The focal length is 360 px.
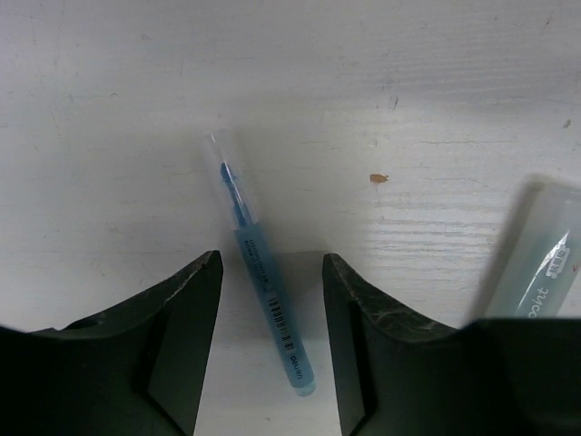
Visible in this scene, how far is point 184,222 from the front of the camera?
154 millimetres

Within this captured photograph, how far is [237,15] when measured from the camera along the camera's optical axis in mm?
133

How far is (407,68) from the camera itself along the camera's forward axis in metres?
0.131

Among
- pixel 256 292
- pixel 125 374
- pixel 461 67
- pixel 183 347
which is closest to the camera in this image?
pixel 125 374

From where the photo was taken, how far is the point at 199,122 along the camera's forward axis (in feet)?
0.469

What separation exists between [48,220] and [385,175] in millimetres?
149

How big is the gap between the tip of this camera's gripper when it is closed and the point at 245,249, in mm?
12

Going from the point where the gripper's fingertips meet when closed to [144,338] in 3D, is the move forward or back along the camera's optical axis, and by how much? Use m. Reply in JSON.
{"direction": "back", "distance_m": 0.079}

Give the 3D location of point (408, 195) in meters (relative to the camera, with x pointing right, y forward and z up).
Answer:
(0.050, 0.142, 0.010)

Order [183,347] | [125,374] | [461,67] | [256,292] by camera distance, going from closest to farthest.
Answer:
[125,374] → [183,347] → [461,67] → [256,292]

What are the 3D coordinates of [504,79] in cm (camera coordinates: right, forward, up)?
(8.1, 12.9, 5.2)

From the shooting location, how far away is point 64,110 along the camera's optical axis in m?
0.147

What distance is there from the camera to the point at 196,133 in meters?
0.144

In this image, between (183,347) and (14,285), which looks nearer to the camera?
(183,347)

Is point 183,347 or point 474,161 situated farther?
point 474,161

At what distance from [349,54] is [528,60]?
6.4cm

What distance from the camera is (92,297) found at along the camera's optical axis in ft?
0.547

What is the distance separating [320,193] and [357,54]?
0.054 metres

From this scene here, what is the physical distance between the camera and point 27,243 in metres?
0.163

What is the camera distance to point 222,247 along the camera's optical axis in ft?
0.507

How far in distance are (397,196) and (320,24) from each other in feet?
0.235

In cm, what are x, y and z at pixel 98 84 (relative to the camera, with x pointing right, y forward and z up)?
(-7.5, 14.3, 5.6)

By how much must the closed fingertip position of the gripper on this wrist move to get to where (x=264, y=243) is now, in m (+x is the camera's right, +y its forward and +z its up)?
(-0.003, 0.001, 0.007)

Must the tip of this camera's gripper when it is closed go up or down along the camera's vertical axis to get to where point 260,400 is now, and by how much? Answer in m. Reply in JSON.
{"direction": "down", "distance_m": 0.069}

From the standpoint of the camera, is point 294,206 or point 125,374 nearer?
point 125,374
